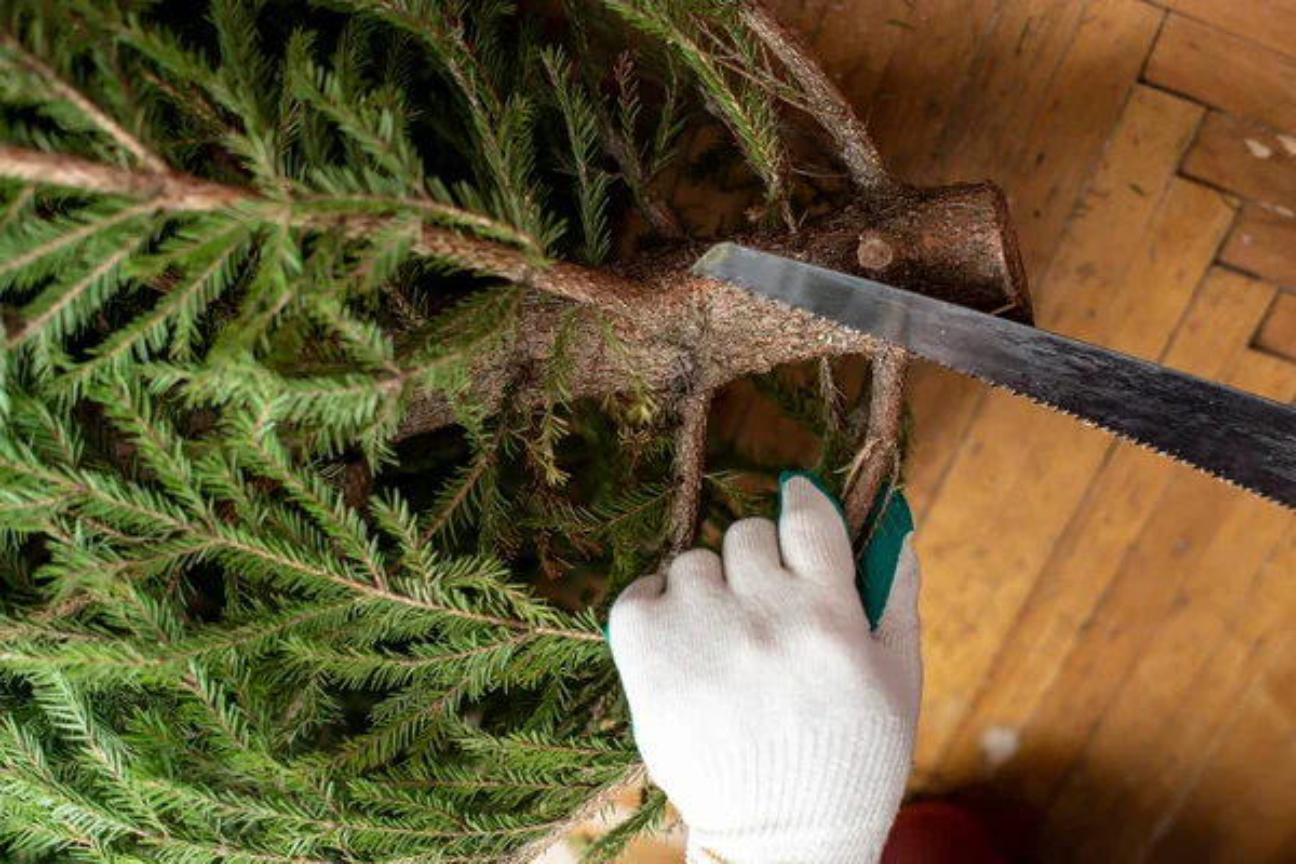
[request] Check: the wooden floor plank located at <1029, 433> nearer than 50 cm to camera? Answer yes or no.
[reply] no
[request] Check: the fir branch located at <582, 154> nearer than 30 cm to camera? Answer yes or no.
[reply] no
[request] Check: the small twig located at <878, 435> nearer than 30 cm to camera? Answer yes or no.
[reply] no
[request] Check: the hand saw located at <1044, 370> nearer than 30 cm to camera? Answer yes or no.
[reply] no
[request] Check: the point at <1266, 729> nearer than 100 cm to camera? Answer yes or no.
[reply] yes
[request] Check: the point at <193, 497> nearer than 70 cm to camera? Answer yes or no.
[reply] yes
